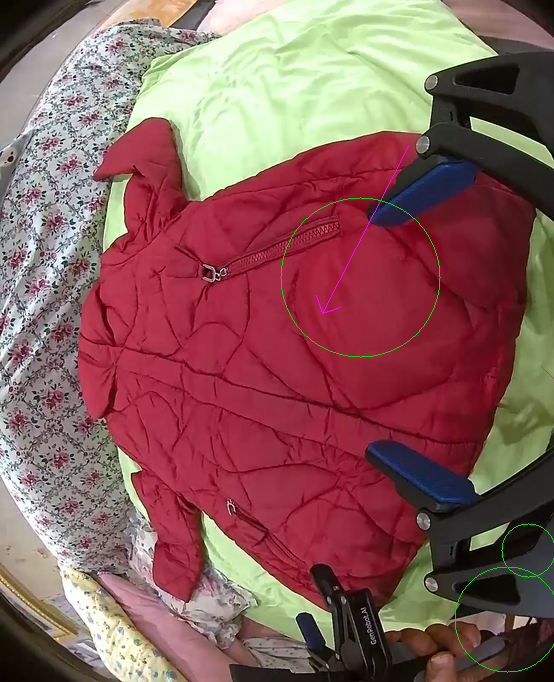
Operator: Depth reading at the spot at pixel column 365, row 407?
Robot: 19.9 centimeters
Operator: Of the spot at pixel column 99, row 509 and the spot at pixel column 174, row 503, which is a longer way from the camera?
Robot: the spot at pixel column 99, row 509
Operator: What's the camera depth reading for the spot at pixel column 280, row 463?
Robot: 25.2 centimeters
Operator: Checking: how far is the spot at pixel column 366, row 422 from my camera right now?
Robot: 20.2 centimeters
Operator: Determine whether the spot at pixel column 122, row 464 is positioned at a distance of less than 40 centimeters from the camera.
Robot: no
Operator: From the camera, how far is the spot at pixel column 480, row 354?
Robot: 12.9 centimeters
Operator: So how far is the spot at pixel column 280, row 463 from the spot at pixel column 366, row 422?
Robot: 10.9 centimeters
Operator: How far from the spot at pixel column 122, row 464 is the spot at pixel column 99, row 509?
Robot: 16.8 centimeters
